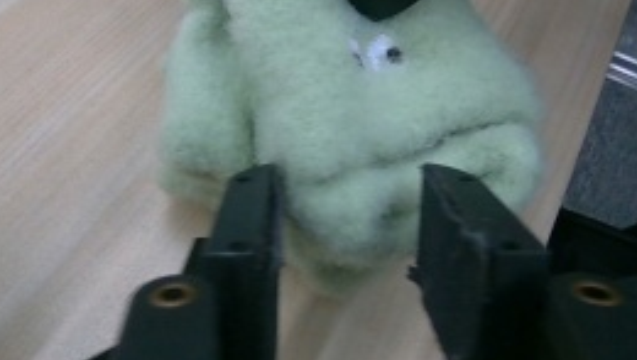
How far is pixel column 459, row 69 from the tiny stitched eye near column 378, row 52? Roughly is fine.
Roughly 18 mm.

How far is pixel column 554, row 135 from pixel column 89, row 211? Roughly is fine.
Roughly 146 mm.

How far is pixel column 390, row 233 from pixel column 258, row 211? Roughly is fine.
Roughly 45 mm.

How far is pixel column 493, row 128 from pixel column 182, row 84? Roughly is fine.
Roughly 73 mm.

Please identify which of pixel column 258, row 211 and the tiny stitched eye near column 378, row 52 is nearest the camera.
Pixel column 258, row 211.

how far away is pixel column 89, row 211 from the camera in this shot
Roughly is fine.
Roughly 144 mm.

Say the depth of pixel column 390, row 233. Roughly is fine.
Roughly 115 mm.

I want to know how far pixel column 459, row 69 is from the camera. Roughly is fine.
Roughly 115 mm.

